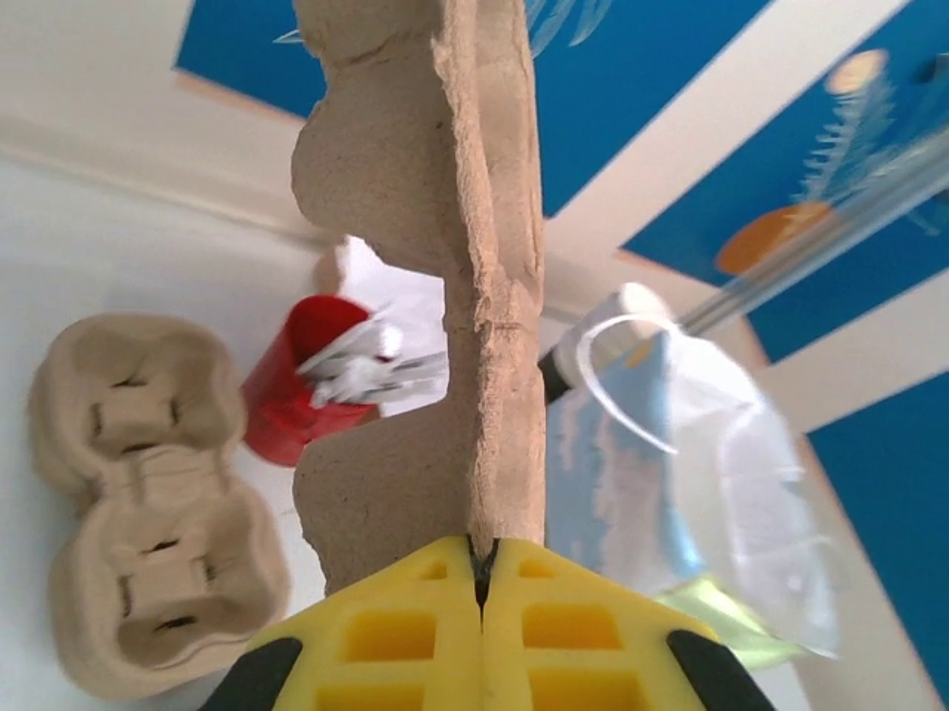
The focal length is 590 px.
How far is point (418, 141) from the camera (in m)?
0.105
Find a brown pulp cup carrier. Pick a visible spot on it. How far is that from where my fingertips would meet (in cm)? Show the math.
Where the fingertips would meet: pixel (485, 571), depth ≈ 9.4 cm
Brown pulp cup carrier: pixel (169, 573), depth ≈ 34.1 cm
Ahead = object depth - fingertip depth = 34.1 - 9.4 = 24.7 cm
Right of the fingertips ≈ -18.2 cm
Down from the fingertips ≈ 9.5 cm
Distance = √(ahead² + right² + down²) = √(24.7² + (-18.2)² + 9.5²) = 32.1 cm
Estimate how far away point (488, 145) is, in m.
0.105
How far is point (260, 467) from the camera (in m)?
0.464
